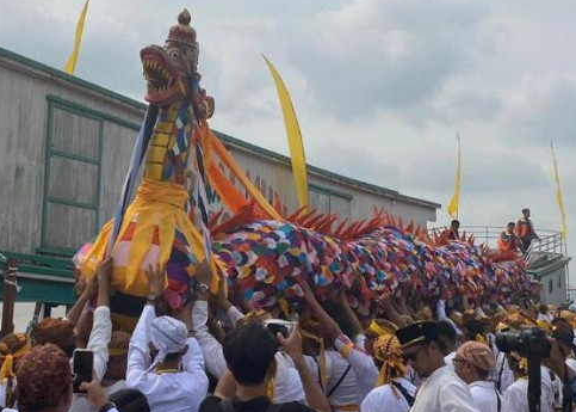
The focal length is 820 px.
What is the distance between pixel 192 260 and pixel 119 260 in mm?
481

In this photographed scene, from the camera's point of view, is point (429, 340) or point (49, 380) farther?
point (429, 340)

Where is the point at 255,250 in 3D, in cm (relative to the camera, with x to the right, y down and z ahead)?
(-26, 35, 660)

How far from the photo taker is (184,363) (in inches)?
157

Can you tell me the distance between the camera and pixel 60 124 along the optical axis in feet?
32.9

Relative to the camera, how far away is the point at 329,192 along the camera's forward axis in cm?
1619

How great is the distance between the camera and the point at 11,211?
9387mm

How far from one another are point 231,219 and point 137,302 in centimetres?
170

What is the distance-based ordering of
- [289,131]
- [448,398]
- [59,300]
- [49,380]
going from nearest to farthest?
[49,380] < [448,398] < [289,131] < [59,300]

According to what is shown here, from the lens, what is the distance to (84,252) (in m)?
5.96

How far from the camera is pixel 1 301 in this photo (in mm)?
8388

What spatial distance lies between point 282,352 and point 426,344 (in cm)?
72

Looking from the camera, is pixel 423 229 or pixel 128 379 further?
pixel 423 229

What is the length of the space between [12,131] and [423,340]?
6.95 m

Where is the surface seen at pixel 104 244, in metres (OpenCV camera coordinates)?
(-1.29, 0.27, 5.75)

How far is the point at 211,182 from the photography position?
693 cm

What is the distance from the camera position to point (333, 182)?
54.1ft

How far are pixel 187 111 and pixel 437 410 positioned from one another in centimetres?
310

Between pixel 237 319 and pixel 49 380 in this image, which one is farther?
pixel 237 319

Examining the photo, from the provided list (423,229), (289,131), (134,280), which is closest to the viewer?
(134,280)

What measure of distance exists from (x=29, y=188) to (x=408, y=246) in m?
4.51

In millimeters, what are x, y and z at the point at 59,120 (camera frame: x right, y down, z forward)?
(-2807, -1053, 10004)

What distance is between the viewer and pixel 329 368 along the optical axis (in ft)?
16.8
